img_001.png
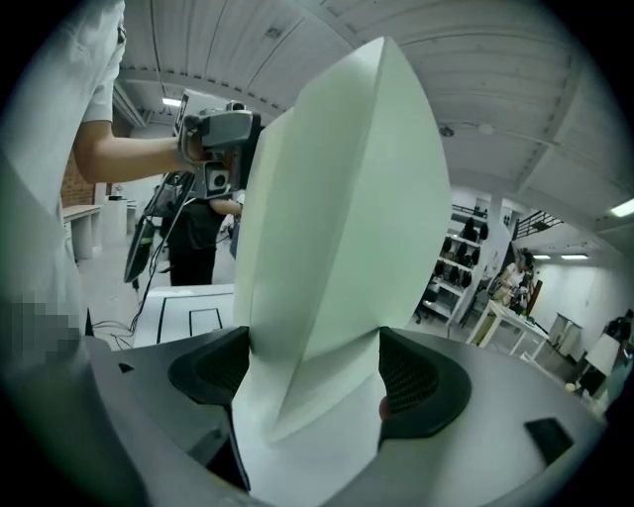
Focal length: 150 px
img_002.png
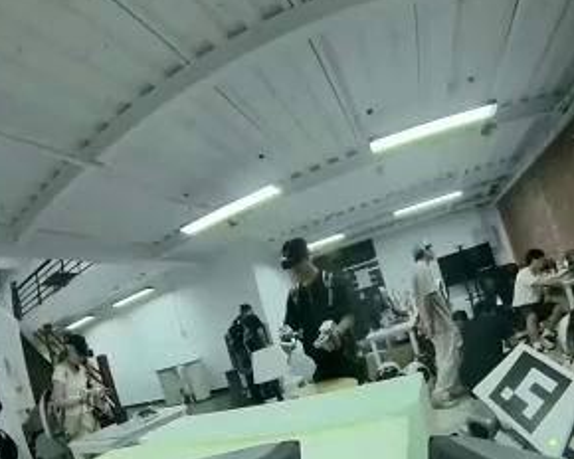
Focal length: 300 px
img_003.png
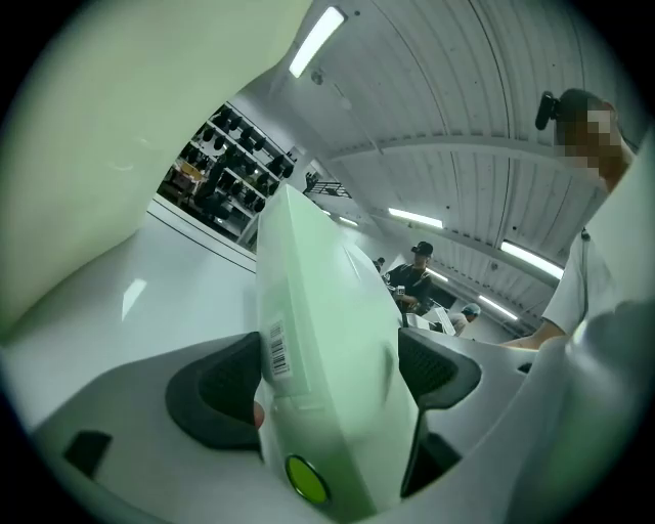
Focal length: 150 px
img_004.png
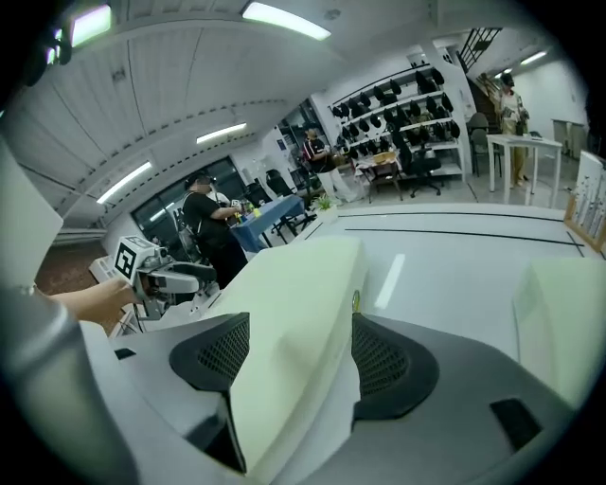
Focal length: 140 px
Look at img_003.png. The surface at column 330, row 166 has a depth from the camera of three hundred forty-five centimetres.
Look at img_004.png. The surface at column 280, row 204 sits one hundred fifty-four centimetres from the camera.
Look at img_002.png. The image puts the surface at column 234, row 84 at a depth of two hundred twenty-one centimetres.
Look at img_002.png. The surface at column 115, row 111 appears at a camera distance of two hundred twelve centimetres.
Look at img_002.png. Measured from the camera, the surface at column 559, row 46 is one hundred ninety-two centimetres away.
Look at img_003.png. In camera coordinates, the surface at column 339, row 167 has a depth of three hundred fifty-two centimetres.
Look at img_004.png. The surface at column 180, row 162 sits two hundred ninety-six centimetres from the camera.
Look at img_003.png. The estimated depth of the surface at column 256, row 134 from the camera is two hundred four centimetres.
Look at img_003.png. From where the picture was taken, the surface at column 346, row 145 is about two hundred seventy-six centimetres away.
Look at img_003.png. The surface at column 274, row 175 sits two hundred forty-nine centimetres from the camera.
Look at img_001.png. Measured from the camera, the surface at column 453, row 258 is two hundred one centimetres away.
